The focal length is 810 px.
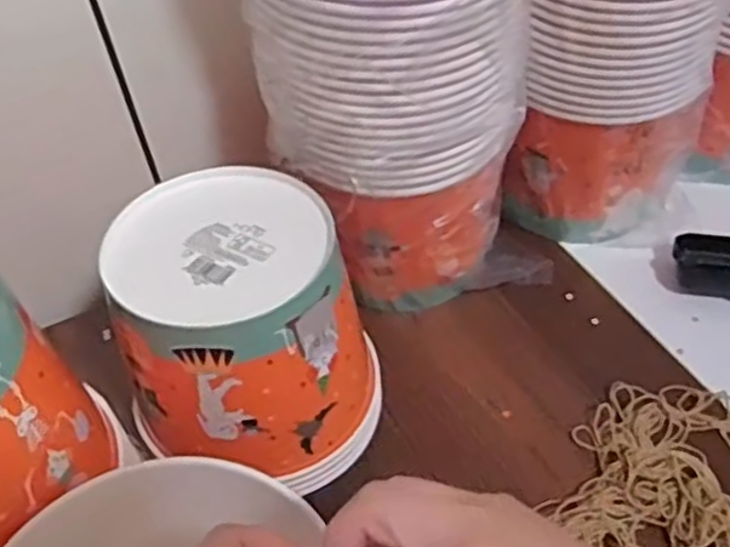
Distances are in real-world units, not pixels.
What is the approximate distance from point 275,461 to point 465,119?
0.786ft

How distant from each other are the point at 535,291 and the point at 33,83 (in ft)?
1.33

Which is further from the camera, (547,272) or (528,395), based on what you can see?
(547,272)

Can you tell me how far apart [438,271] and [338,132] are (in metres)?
0.15

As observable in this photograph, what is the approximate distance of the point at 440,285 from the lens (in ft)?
2.02

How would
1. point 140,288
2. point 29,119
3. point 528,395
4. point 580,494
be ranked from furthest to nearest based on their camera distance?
point 29,119 > point 528,395 > point 580,494 > point 140,288

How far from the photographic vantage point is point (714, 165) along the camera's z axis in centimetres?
70.2

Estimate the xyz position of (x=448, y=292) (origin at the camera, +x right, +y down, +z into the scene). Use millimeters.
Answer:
(65, 15, 624)

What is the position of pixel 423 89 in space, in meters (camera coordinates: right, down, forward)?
(0.034, -0.103, 0.466)

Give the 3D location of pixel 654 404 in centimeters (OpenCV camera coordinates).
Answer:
(20.5, 9.2, 54.8)

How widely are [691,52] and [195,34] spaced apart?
1.098 feet

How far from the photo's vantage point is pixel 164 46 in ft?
1.88

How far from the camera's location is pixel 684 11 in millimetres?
519

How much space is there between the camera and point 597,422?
0.54 metres

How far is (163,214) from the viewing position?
1.653 feet

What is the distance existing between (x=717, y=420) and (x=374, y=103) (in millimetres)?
321

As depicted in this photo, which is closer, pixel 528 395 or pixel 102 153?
pixel 528 395

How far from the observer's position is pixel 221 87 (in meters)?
0.60

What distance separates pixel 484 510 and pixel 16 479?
222 millimetres

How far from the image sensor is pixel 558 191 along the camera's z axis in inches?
24.92

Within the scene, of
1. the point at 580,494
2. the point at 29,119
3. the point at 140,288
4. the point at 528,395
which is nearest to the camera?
the point at 140,288

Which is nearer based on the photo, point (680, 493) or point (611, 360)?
point (680, 493)

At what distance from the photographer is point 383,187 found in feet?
1.71
